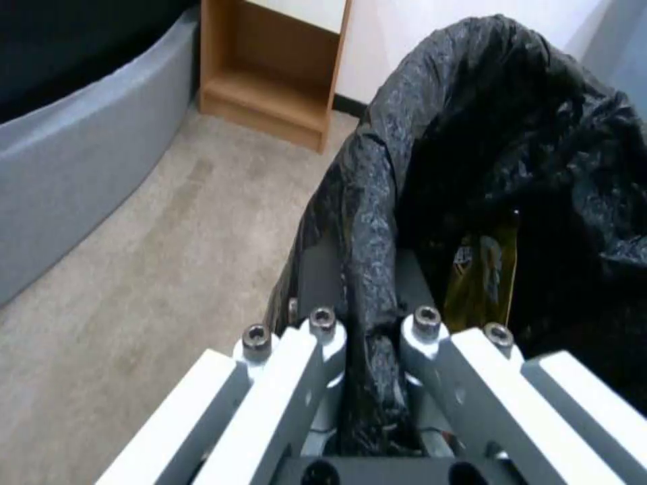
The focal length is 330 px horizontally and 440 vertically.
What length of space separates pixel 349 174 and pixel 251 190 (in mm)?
757

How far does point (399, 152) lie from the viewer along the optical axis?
11.9 centimetres

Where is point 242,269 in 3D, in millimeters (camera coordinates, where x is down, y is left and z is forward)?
(43, 168, 671)

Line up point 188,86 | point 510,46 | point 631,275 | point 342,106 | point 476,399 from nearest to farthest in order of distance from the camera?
point 476,399 → point 510,46 → point 631,275 → point 188,86 → point 342,106

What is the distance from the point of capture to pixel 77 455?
408 mm

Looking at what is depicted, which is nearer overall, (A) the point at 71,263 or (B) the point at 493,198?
(B) the point at 493,198

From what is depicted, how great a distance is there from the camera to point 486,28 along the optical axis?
5.68 inches

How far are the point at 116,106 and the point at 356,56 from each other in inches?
33.65

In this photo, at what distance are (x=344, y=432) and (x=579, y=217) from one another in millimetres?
170

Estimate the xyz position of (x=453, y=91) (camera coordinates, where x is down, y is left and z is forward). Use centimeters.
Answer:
(-5.0, -5.7, 14.6)

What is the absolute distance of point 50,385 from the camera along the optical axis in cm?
44.8

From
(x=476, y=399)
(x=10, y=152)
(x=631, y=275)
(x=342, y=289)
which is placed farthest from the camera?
(x=10, y=152)

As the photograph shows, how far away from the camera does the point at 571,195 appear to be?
0.596 feet

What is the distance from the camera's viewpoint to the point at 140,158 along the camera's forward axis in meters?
0.73

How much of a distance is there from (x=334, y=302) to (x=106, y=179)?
693 millimetres

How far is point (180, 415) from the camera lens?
6.8 centimetres

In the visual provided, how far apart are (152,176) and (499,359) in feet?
2.78

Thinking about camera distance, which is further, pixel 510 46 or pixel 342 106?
pixel 342 106

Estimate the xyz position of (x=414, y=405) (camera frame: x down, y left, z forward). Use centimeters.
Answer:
(3.4, -2.5, 9.1)

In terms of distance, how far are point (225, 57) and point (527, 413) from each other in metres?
1.22

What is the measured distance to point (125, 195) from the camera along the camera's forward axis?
69.8 centimetres

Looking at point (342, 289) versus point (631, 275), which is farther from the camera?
point (631, 275)

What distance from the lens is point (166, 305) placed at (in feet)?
1.88
